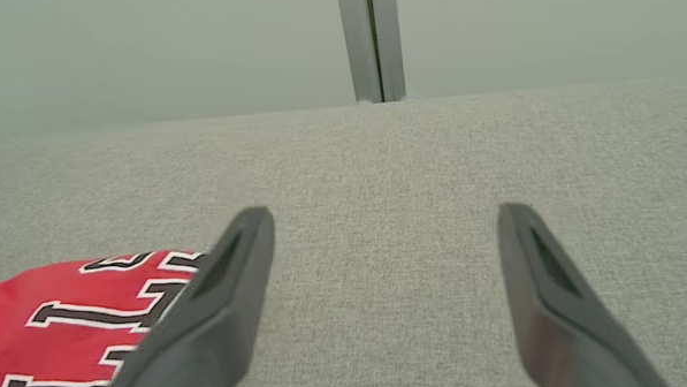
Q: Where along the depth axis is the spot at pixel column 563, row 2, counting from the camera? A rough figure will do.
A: ~69 centimeters
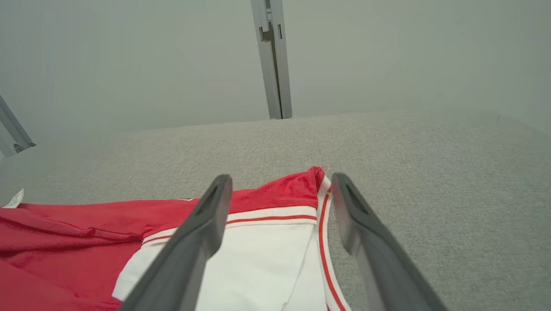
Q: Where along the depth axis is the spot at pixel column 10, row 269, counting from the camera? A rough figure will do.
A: ~23 centimeters
